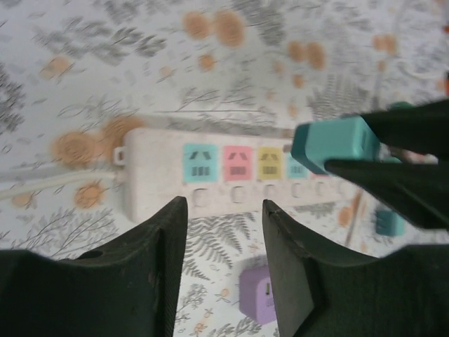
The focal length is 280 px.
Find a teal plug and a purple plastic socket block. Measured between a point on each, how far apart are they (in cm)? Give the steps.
Teal plug: at (342, 138), depth: about 16.2 cm
Purple plastic socket block: at (256, 291), depth: about 28.3 cm
Gap across the image: about 14.9 cm
Depth gap = 28.3 - 16.2 = 12.1 cm
Straight-line distance = sqrt(gap across the image^2 + depth gap^2) = sqrt(14.9^2 + 12.1^2) = 19.2 cm
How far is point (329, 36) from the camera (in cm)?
40.4
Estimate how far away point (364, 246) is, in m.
0.442
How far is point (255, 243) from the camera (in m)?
0.321
